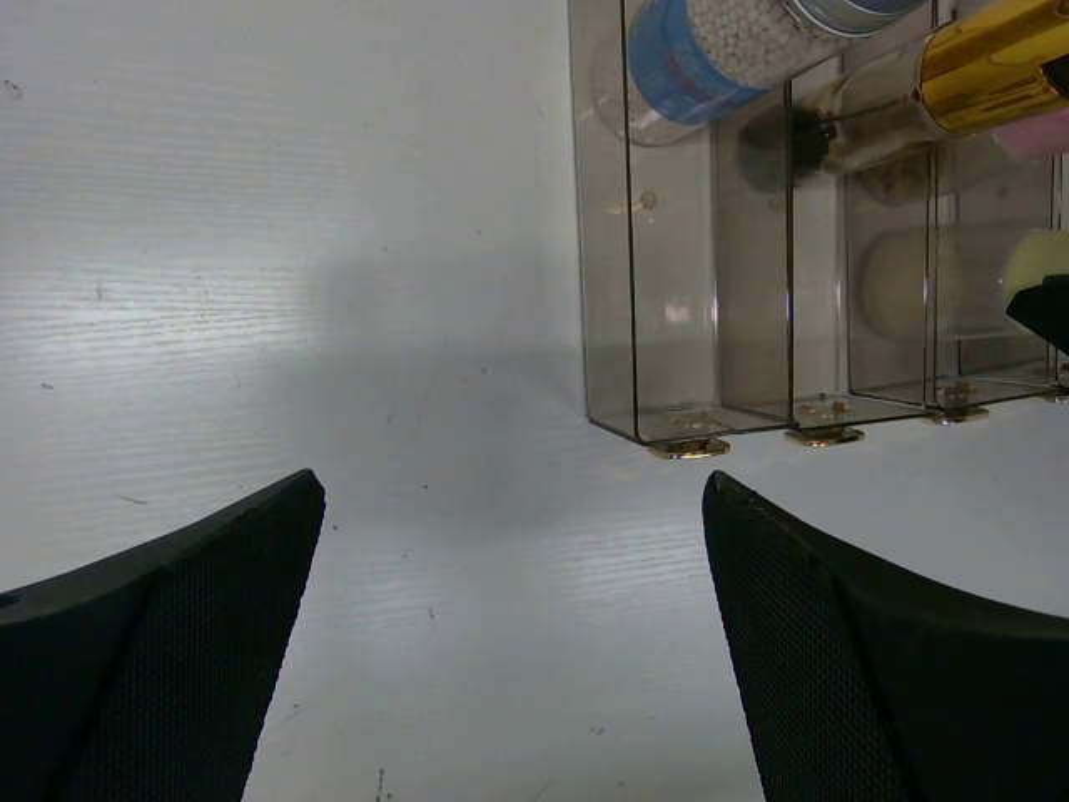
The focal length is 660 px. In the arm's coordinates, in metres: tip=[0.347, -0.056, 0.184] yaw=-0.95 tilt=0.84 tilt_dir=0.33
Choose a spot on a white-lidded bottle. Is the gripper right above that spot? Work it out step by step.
White-lidded bottle: at (704, 57)
Going straight down, the gripper lands at: (416, 411)
Gap right in the picture ≈ 0.094 m
Gap up in the picture ≈ 0.136 m
Picture right, in the arm's axes = (cos(yaw), sin(yaw)) = (cos(-0.95), sin(-0.95)) = (0.582, -0.813)
Picture up, in the arm's axes = (-sin(yaw), cos(yaw)) = (0.813, 0.582)
Move = gap right × picture right + gap up × picture up = 0.094 × (0.582, -0.813) + 0.136 × (0.813, 0.582) = (0.165, 0.003) m
Goal = tip + move = (0.347, -0.056) + (0.165, 0.003) = (0.512, -0.053) m
Length of the move = √(0.165² + 0.003²) = 0.165 m
Lined up (within 0.02 m)? 0.165 ≥ 0.02, so no
